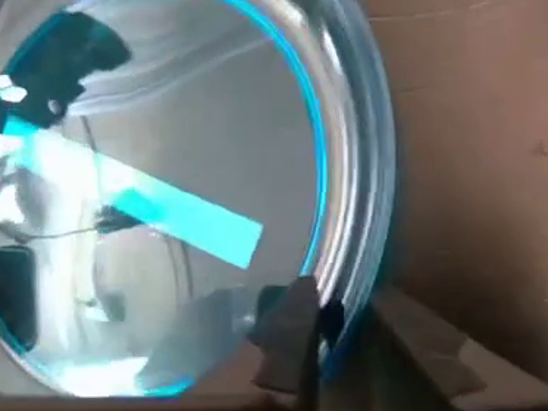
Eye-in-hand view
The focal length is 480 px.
1. If I'm looking through this camera, how far away is pixel 373,97 in mm?
approx. 111 mm
2. Work out how far pixel 91,31 is from the camera's viewpoint. [mm]
approx. 142 mm
3. So how far away from us is pixel 463,194 in this picture in mm?
approx. 105 mm
4. What depth does the camera see pixel 384,25 at in mm?
approx. 115 mm
5. Could you estimate how far pixel 282,126 is from the camera in mm?
approx. 122 mm
6. Do you think pixel 335,354 or pixel 212,228 is closer to the camera?
pixel 335,354
7. What is the distance between pixel 384,25 and pixel 91,31, measured point to point in mm?
approx. 84 mm
